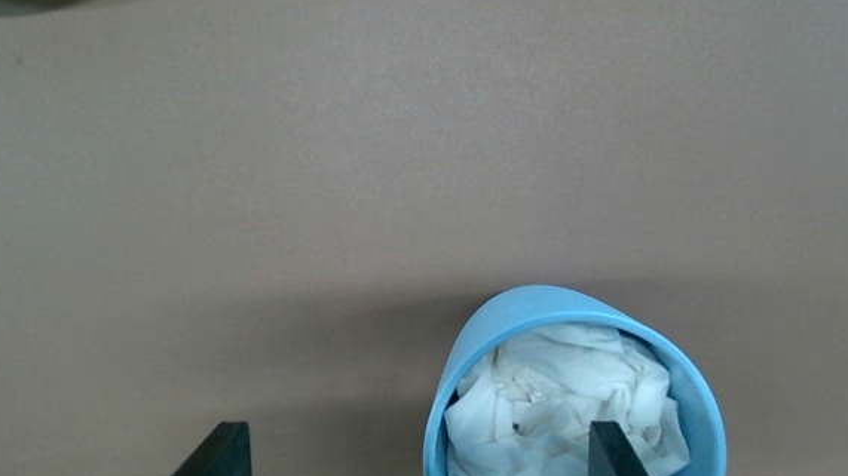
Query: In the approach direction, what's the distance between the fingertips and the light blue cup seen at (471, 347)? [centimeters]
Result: about 0.5 cm
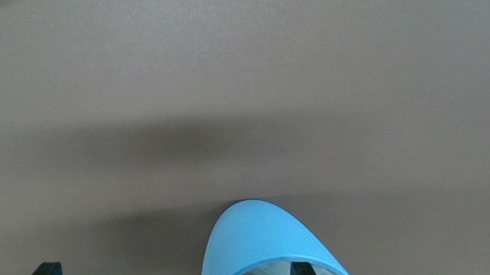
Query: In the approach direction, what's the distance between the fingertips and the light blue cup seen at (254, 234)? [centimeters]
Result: about 3.5 cm
